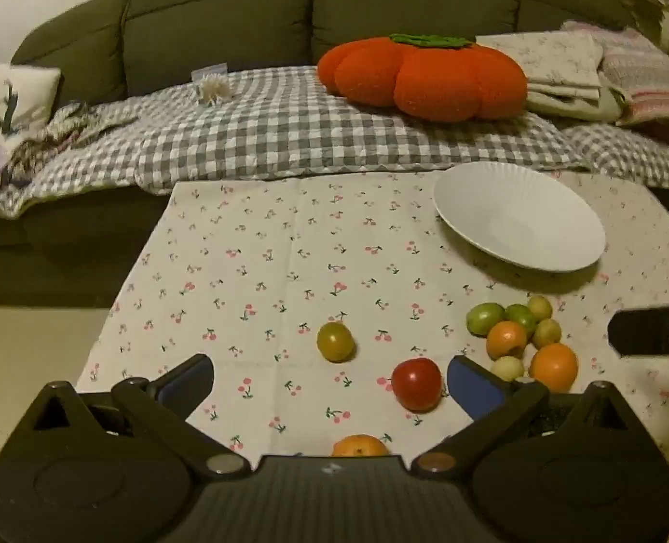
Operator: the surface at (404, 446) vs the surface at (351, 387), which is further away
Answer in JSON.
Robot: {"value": "surface at (351, 387)"}
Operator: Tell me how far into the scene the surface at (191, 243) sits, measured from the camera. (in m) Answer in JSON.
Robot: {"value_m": 0.40}
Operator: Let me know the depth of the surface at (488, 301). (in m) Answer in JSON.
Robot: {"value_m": 0.32}
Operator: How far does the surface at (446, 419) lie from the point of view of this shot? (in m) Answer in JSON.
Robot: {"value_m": 0.24}
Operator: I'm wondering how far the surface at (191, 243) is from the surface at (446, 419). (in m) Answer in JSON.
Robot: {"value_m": 0.33}
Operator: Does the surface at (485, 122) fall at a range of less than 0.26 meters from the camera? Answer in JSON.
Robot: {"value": false}
